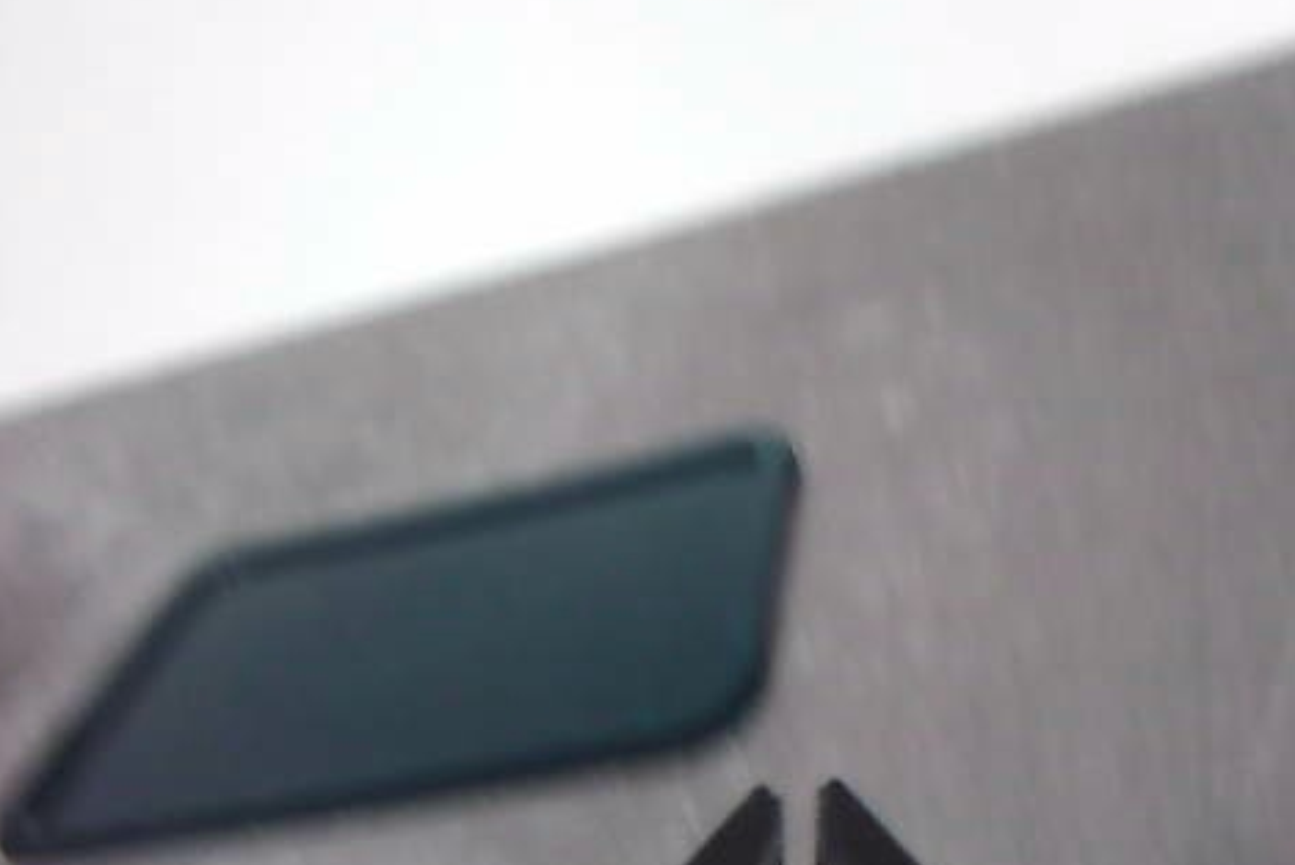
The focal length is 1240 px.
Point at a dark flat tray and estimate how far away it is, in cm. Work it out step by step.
Pixel: (426, 645)
Opposite edges: (56, 744), (782, 574)
Apparent span = √((782 − 56)² + (744 − 574)²) = 746 px
Physical span ≈ 26.5 cm
Distance = focal length × physical span / apparent span = 1240 × 26.5 / 746 = 44.0 cm
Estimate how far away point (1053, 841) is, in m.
0.281
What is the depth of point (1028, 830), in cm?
28.5
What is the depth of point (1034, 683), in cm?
32.5
